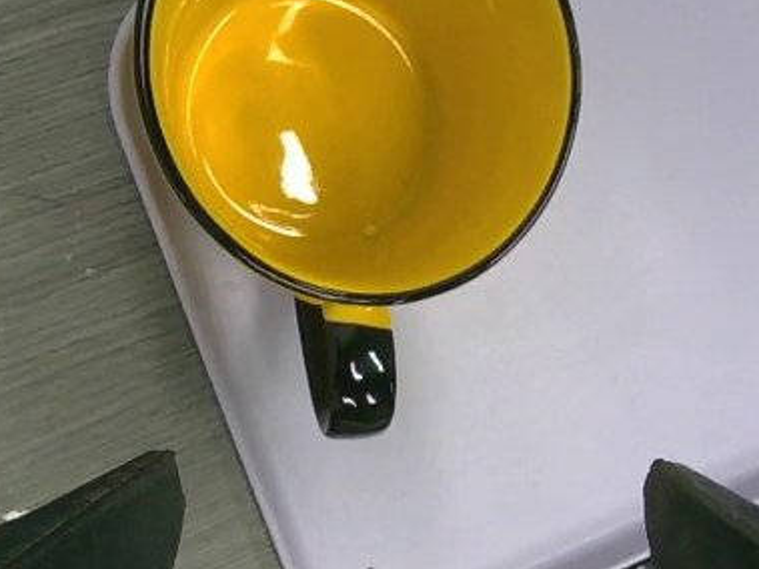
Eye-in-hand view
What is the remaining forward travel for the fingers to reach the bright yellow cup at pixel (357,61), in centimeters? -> About 13.0 cm
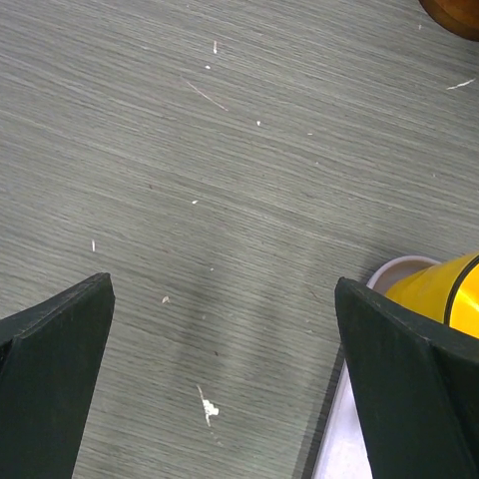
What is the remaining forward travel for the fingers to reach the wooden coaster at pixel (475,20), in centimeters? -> About 23.3 cm
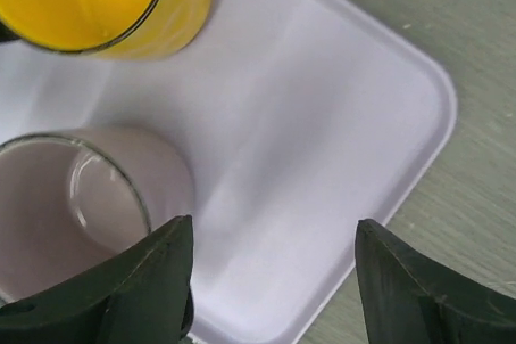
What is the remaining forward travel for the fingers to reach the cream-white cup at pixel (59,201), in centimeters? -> About 7.4 cm
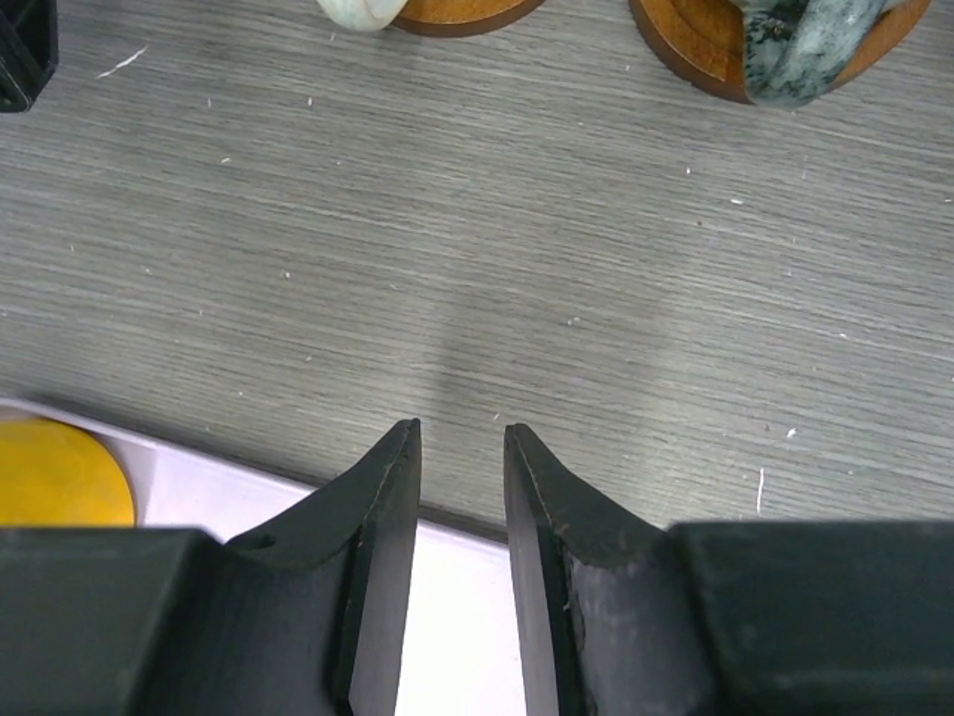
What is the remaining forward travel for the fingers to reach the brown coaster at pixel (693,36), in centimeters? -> About 14.3 cm
